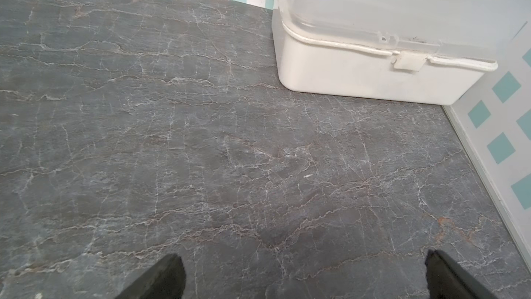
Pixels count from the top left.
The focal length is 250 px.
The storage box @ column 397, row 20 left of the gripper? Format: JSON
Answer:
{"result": false}
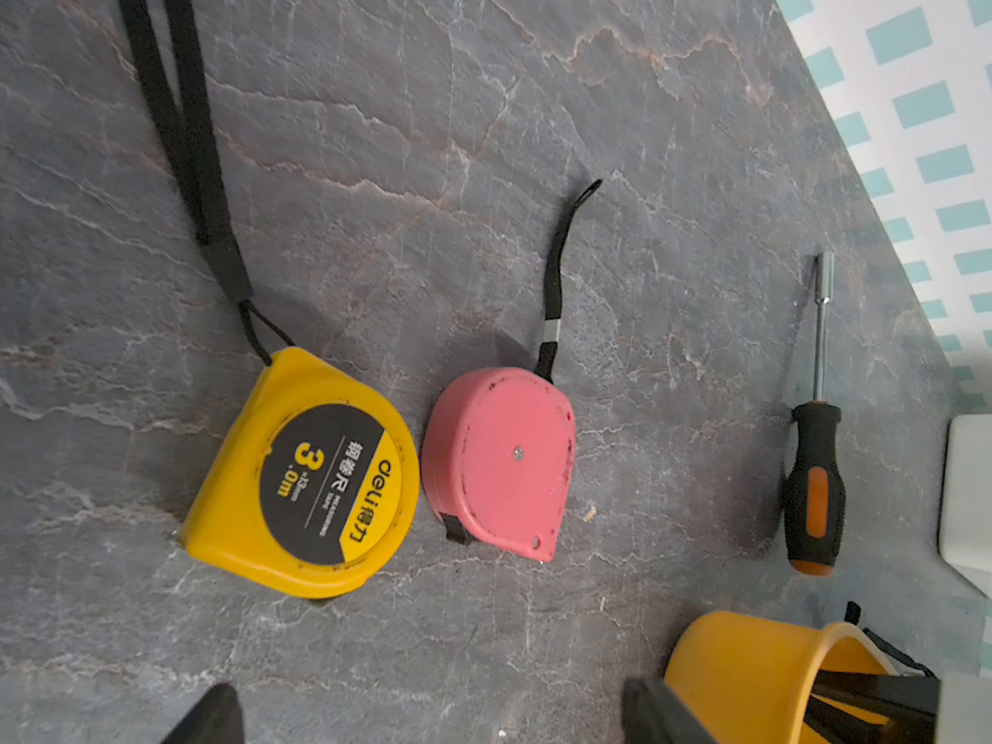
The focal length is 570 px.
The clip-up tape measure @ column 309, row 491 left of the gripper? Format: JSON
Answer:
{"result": true}
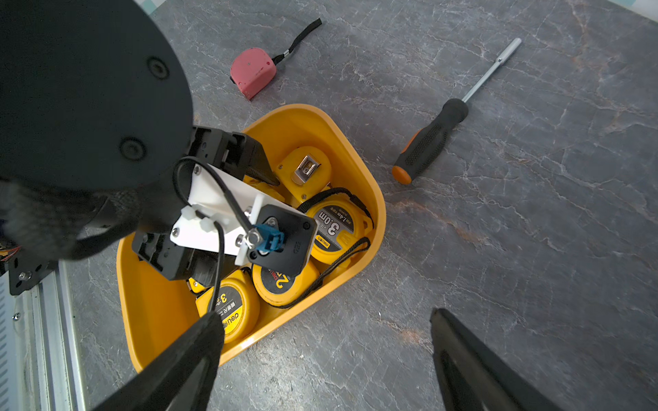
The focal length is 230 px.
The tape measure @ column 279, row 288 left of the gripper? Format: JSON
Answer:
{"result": true}
